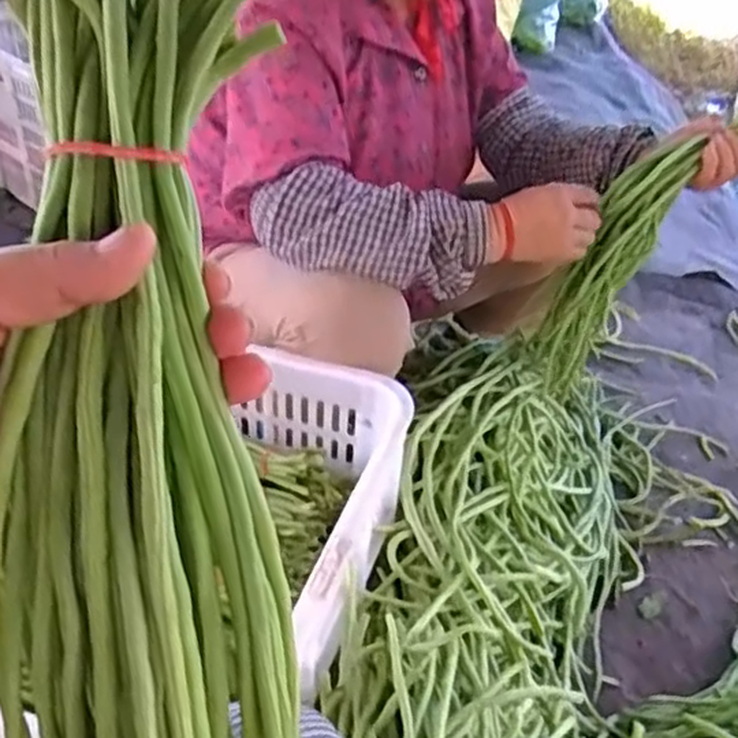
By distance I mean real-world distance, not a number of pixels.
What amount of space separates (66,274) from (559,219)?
2.234ft

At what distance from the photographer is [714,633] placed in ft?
3.142

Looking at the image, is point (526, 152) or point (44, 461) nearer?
point (44, 461)

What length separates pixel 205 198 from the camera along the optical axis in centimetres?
101.1

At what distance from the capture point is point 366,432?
2.690ft

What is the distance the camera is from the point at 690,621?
3.197 ft

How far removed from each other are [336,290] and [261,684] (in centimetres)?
57.1

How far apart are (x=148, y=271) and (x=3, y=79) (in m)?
1.619

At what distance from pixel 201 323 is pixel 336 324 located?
1.809 feet

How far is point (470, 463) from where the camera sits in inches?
34.54

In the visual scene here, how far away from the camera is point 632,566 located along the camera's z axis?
1.030 meters

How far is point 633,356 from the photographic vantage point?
1.497 metres

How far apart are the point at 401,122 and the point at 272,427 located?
15.44 inches

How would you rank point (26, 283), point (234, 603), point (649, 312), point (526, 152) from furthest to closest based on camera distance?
point (649, 312) → point (526, 152) → point (234, 603) → point (26, 283)

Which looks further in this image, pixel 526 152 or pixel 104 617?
pixel 526 152

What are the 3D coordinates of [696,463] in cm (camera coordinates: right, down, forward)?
(49.3, 14.3, 122.1)

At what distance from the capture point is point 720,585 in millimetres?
1026

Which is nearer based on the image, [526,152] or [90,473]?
[90,473]

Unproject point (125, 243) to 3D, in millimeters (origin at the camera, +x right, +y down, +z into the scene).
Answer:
(-69, -35, 235)

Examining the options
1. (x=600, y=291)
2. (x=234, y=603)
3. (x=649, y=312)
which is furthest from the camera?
(x=649, y=312)

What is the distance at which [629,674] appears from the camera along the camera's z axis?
91.6cm

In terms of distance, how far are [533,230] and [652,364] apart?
73.0cm

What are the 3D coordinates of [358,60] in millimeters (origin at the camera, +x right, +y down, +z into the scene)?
(-11, -338, 909)
